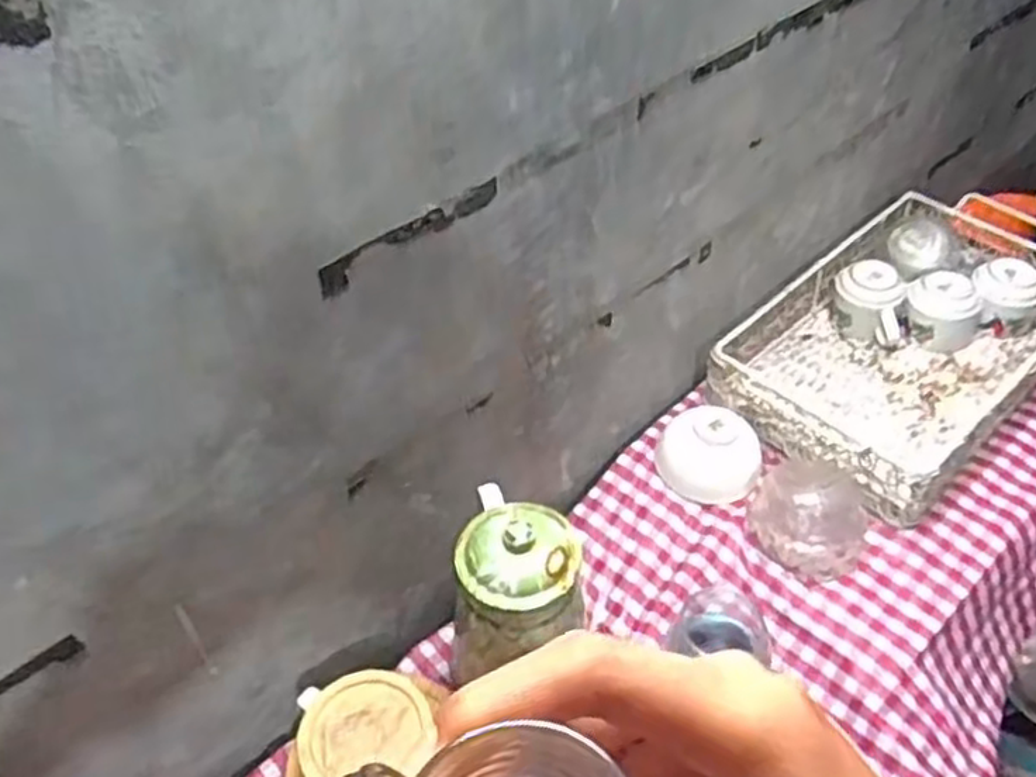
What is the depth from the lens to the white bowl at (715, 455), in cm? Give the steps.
Edge pixels: (654, 456), (762, 456)
True size across the line of sight ≈ 11.1 cm
Apparent size = 762 - 654 = 108 px
Focal length ≈ 910 px
Depth = focal length · true size / apparent size = 910 · 11.1 / 108 = 93.5 cm
